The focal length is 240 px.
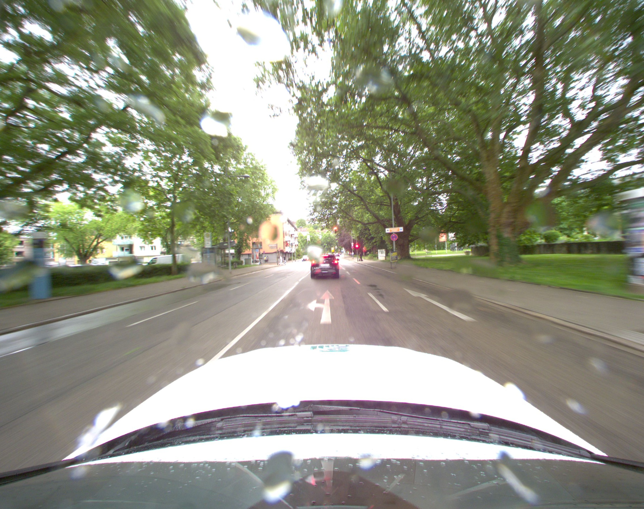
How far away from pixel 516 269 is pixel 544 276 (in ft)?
6.93

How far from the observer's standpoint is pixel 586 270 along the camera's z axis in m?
10.8

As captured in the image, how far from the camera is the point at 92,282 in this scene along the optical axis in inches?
570

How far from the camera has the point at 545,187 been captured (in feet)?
41.9

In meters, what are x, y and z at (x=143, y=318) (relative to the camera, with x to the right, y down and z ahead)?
(-5.03, 1.79, 6.62)

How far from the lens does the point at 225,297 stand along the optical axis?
944 centimetres

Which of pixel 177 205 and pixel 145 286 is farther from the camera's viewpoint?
pixel 177 205

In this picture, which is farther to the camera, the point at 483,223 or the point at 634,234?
the point at 483,223

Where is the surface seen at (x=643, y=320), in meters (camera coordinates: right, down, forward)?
(6.11, 1.27, 4.64)

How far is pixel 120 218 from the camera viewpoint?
41.7 metres

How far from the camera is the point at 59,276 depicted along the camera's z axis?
12763 millimetres

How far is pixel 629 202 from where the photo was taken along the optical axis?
22.0 ft

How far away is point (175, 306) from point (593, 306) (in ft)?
39.0

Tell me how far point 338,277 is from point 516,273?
350 inches

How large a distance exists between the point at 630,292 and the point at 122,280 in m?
22.2

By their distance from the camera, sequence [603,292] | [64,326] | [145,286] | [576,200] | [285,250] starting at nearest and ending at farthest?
[64,326], [603,292], [145,286], [576,200], [285,250]

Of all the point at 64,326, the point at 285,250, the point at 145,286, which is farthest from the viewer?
the point at 285,250

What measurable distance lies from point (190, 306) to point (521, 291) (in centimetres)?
1109

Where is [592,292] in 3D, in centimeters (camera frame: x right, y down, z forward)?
(791, 116, 717)

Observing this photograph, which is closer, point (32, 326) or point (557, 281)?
point (32, 326)

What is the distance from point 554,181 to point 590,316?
10.8m

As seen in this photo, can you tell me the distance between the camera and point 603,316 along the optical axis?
5051 millimetres

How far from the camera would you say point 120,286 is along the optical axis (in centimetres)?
1329
